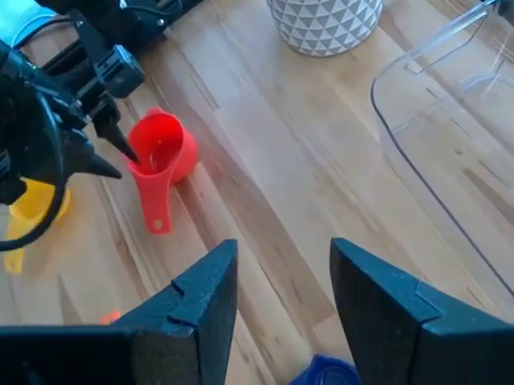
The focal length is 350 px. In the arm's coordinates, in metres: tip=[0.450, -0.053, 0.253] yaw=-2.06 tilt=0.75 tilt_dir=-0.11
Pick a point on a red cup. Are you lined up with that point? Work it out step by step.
Red cup: at (161, 140)
Going straight down, the gripper lands at: (350, 293)
Error right in the picture ≈ -0.207 m
Error up in the picture ≈ 0.181 m
Picture right, in the arm's axes = (cos(yaw), sin(yaw)) = (cos(-2.06), sin(-2.06)) = (-0.470, -0.883)
Picture up, in the arm's axes = (-sin(yaw), cos(yaw)) = (0.883, -0.470)
Move = error right * picture right + error up * picture up = -0.207 * (-0.470, -0.883) + 0.181 * (0.883, -0.470) = (0.257, 0.098) m
Target = tip + move = (0.450, -0.053) + (0.257, 0.098) = (0.707, 0.045) m
Length of the move = sqrt(0.257^2 + 0.098^2) = 0.275 m
Lined up (within 0.02 m)? 0.275 >= 0.02, so no
